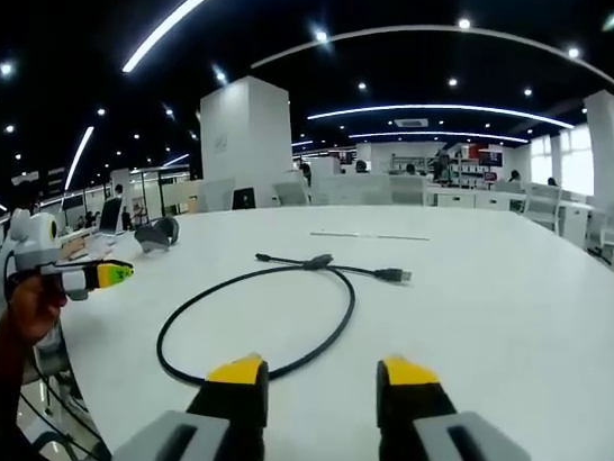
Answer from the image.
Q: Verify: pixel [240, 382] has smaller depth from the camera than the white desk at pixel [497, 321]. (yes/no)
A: yes
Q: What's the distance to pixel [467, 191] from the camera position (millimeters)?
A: 2004 mm
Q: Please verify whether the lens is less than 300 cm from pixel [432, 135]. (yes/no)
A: no
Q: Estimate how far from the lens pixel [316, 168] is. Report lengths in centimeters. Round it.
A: 272 cm
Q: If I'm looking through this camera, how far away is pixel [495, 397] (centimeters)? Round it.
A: 9 cm
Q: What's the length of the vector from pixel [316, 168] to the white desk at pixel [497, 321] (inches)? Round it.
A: 106 in
